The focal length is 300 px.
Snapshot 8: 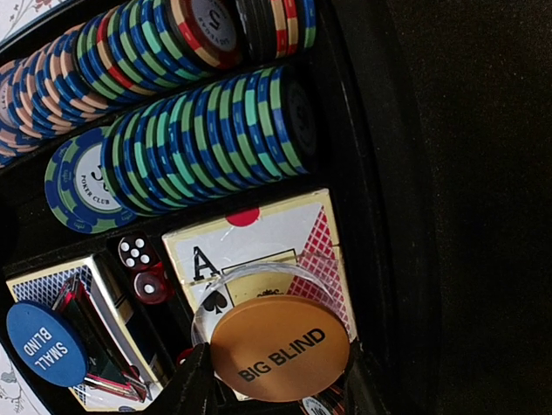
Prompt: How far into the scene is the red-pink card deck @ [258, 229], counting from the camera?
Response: 4.3 inches

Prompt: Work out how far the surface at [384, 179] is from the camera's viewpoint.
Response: 3.7 inches

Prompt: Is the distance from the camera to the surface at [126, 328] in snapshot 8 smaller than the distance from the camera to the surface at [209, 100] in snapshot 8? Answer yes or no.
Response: No

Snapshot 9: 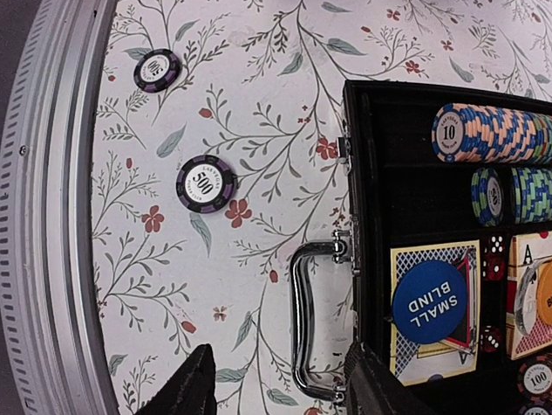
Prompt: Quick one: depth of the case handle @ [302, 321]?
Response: 7.0 inches

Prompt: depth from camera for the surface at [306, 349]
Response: 7.0 inches

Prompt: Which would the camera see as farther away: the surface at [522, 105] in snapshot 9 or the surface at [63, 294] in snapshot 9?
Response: The surface at [63, 294] in snapshot 9

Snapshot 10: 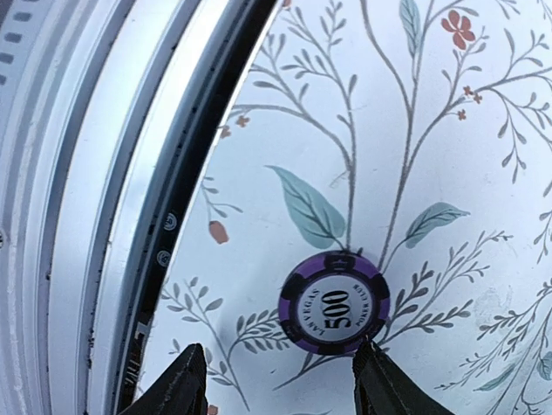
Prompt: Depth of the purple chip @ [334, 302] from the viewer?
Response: 3.8 inches

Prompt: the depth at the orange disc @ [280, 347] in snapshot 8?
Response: 3.5 inches

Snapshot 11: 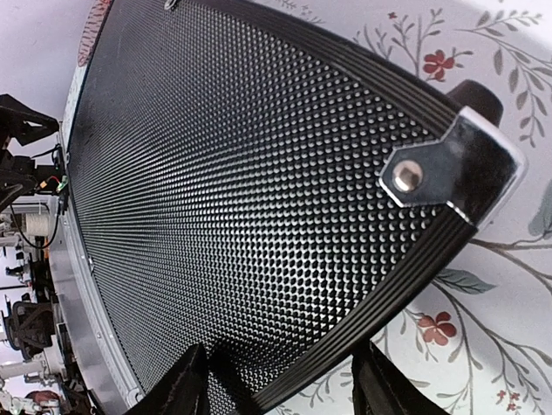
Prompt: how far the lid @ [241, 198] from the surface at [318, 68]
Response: 1.7 inches

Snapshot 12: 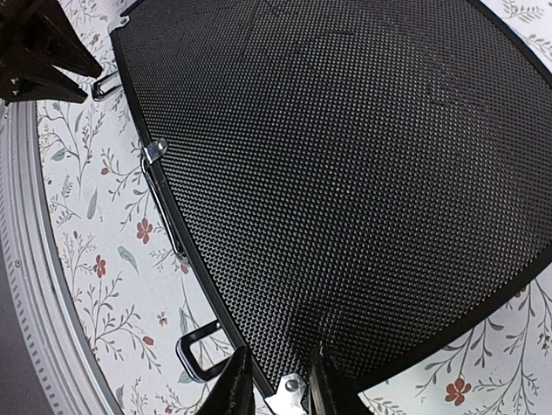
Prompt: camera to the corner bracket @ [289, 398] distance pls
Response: 4.2 inches

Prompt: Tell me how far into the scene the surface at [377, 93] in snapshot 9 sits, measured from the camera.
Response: 6.7 inches

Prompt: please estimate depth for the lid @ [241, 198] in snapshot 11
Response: 3.4 inches

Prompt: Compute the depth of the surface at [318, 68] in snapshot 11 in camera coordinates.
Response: 2.8 inches

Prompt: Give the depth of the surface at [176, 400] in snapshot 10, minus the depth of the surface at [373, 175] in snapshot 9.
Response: -3.6 inches

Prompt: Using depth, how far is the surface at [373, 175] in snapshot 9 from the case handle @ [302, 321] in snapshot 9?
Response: 3.9 inches

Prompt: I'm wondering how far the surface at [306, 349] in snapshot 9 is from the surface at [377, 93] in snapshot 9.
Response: 6.7 inches

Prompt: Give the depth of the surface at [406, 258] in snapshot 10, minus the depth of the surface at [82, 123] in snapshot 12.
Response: -6.5 inches

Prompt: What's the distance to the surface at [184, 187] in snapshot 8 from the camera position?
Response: 3.6 inches

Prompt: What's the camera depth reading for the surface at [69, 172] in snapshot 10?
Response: 4.0 inches

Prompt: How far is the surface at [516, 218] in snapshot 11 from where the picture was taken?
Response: 3.2 inches

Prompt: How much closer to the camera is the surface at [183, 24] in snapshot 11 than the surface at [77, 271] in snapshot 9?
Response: 3.6 inches

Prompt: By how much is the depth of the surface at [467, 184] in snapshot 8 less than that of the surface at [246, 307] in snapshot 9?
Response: 4.2 inches

